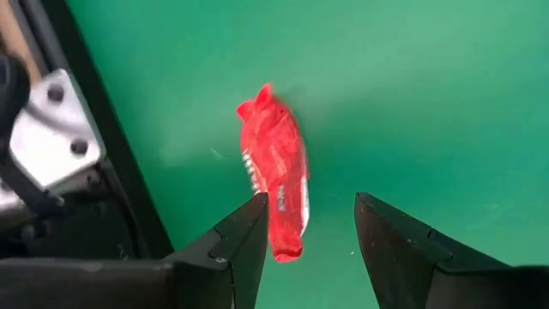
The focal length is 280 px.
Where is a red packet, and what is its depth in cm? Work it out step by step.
Location: (271, 141)
Opposite edges: (256, 97), (302, 244)
Span in pixels = √((302 - 256)² + (244 - 97)²) = 154 px
True span ≈ 7.3 cm
Distance from the camera = focal length · true span / span in pixels = 280 · 7.3 / 154 = 13.3 cm
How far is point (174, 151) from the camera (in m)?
0.157
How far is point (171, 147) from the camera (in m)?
0.158
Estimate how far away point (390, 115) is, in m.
0.134
